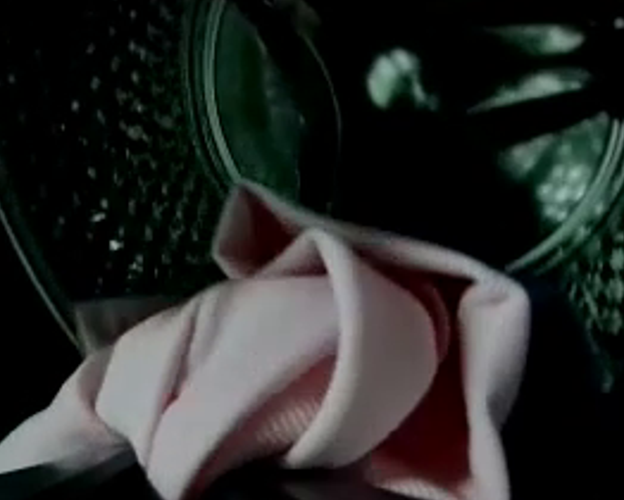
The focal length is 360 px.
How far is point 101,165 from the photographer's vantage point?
322 millimetres

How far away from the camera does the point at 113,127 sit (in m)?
0.334

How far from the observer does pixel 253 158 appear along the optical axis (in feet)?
1.625

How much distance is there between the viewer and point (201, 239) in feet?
1.488

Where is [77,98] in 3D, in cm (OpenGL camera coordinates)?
(-21.7, 15.6, -28.5)

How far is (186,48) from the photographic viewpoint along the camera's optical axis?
422 millimetres

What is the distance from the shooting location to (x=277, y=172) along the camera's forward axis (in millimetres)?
485

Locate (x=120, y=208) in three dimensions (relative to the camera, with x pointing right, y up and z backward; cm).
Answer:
(-20.1, 4.8, -34.4)

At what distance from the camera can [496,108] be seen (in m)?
0.374

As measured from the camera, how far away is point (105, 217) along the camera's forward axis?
326 millimetres

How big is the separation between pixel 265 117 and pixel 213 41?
0.416ft

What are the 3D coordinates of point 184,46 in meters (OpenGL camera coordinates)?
(-0.148, 0.270, -0.416)

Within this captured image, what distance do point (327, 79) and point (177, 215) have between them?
0.236 metres

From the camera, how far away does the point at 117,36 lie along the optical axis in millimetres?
314
